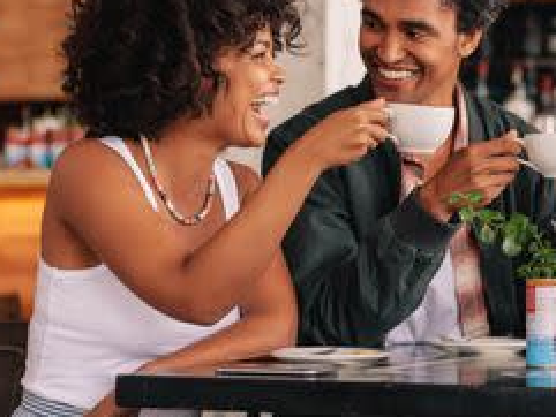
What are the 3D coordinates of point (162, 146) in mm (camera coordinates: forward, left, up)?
(2412, 153, 83)

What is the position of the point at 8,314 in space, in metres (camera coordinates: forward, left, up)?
(4.99, 0.73, -0.29)

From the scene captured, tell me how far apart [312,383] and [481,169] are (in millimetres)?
515

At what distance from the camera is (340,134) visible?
2201 mm

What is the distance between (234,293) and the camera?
2.22 metres

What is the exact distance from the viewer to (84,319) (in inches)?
90.3

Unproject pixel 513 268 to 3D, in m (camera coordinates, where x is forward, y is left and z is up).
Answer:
(2.80, -0.37, -0.09)

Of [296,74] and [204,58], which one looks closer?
[204,58]

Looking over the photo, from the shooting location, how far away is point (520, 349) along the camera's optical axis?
7.50ft

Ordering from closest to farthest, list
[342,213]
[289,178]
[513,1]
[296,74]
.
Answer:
[289,178] → [342,213] → [296,74] → [513,1]

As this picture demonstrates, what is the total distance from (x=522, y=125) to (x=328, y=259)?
0.50 m

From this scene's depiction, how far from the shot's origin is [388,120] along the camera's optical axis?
2284 millimetres

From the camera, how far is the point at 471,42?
2.94m

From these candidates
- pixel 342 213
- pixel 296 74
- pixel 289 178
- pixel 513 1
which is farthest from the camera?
pixel 513 1

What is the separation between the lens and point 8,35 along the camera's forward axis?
736 cm

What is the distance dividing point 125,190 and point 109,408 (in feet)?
0.90

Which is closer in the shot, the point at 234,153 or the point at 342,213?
the point at 342,213

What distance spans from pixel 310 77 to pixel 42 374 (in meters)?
2.36

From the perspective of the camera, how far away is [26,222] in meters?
5.15

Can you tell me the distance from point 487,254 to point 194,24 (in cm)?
64

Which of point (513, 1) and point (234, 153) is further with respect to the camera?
point (513, 1)

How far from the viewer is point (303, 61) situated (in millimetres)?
4556

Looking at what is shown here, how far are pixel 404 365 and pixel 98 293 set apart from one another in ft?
1.46
